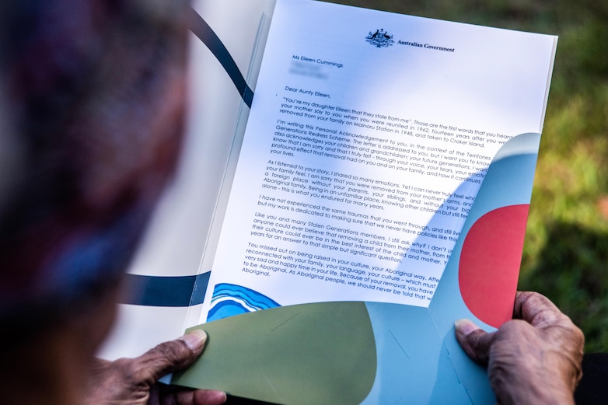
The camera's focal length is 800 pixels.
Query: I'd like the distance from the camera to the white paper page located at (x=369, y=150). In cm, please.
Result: roughly 56.6 cm
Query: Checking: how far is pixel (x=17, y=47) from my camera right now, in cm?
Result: roughly 48.1 cm
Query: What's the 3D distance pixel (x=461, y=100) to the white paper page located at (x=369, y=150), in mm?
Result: roughly 74 mm
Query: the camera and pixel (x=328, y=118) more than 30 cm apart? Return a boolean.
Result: true
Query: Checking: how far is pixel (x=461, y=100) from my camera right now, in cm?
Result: roughly 56.4 cm
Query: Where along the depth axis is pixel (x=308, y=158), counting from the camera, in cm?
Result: roughly 56.8 cm
